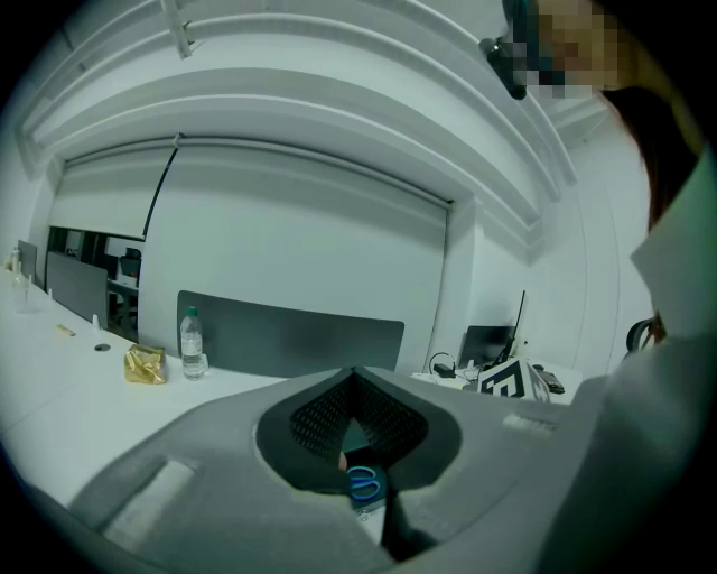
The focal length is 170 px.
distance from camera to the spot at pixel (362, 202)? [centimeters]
86.5 centimeters

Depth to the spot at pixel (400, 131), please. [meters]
0.719 meters

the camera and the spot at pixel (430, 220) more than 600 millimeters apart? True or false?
true

